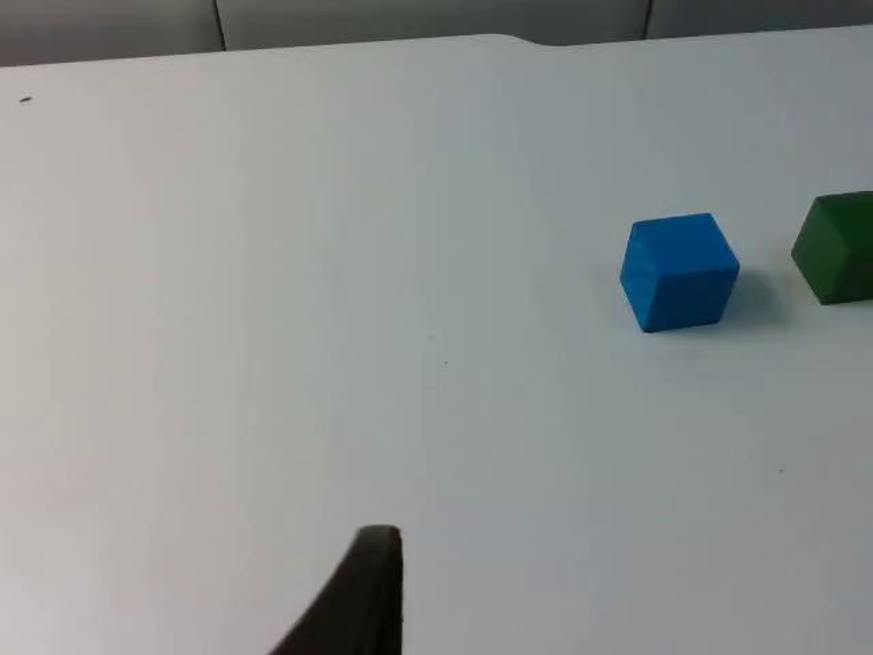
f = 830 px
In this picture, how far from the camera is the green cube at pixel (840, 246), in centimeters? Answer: From the viewpoint of this photo, the green cube at pixel (840, 246) is 51.4 centimeters away.
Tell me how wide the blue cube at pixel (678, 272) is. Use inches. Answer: Width-wise, the blue cube at pixel (678, 272) comes in at 3.0 inches.
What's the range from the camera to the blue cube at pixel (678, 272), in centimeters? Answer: From where the picture was taken, the blue cube at pixel (678, 272) is about 49.1 centimeters away.
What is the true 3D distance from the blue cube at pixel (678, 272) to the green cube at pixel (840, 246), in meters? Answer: From the blue cube at pixel (678, 272) to the green cube at pixel (840, 246) it is 0.109 meters.
